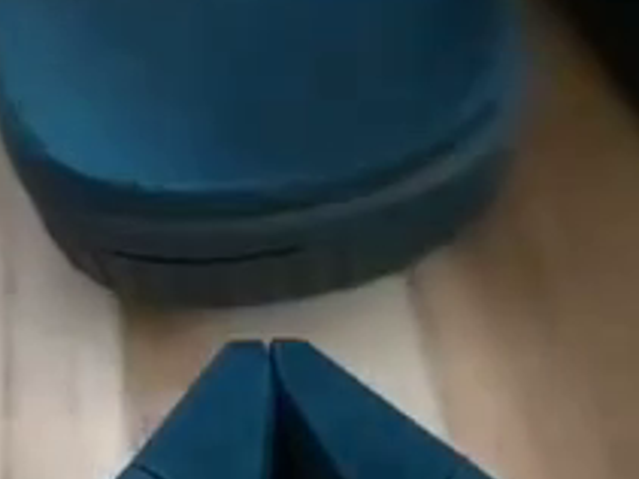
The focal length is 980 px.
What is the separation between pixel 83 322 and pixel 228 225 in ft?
0.106

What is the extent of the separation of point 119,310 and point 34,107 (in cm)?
3.3

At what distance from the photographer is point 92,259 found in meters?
0.134

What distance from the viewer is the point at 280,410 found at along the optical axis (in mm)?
87

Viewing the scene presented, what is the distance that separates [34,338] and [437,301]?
0.059 m

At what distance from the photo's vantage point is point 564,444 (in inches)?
5.38

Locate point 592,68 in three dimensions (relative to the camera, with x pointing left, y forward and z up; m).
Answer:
(-0.043, 0.166, 0.028)

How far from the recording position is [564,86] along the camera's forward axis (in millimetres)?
165

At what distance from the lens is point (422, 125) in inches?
5.15

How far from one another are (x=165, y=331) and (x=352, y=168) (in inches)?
1.50

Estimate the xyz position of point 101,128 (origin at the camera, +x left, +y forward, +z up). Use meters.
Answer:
(0.029, 0.129, 0.015)

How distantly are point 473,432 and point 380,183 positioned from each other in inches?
1.43

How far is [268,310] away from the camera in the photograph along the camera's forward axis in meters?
0.145

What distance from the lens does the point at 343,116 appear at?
0.131 meters

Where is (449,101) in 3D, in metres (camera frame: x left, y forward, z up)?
(-0.017, 0.133, 0.018)

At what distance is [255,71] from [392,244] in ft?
0.099

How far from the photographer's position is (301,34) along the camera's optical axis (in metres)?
0.137

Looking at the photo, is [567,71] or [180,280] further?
[567,71]

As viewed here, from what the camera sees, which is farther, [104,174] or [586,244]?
[586,244]

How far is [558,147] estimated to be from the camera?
6.26 inches
